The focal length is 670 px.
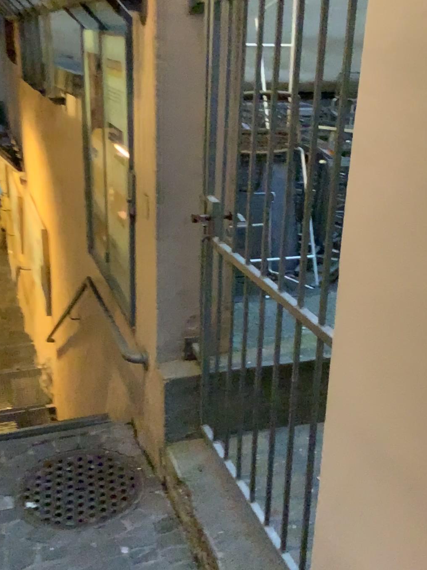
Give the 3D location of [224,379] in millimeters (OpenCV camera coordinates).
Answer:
(45, 390, 2764)

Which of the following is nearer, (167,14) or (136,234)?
(167,14)

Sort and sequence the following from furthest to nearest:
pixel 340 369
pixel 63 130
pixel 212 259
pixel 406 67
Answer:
pixel 63 130 → pixel 212 259 → pixel 340 369 → pixel 406 67

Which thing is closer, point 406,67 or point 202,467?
point 406,67

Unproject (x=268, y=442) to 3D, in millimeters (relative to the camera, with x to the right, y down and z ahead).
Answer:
(187, 536, 2288)

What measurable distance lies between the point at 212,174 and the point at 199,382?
0.89m

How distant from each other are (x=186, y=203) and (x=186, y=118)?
1.05 ft

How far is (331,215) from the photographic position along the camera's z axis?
1.67m

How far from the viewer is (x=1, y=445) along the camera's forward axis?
3.07 m

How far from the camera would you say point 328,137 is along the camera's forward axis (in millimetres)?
1631

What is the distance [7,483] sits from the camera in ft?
9.37

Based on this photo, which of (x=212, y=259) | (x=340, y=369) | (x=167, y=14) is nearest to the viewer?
(x=340, y=369)

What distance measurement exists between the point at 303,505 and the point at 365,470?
100cm

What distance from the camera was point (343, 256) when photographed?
123 cm

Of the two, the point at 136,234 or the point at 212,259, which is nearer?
the point at 212,259

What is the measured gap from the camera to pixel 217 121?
93.6 inches

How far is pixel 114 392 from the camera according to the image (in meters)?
3.73

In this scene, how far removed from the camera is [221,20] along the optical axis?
226 centimetres

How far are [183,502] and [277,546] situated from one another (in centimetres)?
51

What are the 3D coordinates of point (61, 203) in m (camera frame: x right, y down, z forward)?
(-1.08, -0.58, 4.69)

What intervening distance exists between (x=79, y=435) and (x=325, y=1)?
238cm

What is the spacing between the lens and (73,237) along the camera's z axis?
15.1 feet

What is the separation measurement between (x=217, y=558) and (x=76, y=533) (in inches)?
24.4
